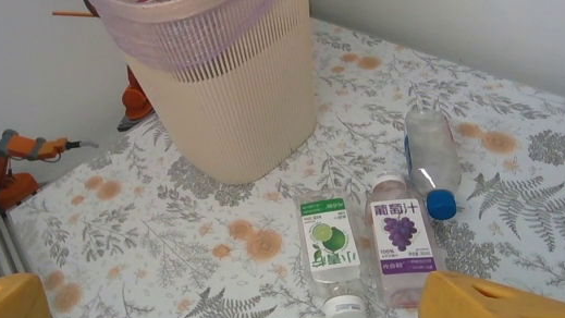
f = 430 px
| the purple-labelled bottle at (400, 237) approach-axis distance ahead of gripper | 295 mm. |
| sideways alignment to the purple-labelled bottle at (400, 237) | 181 mm right. |
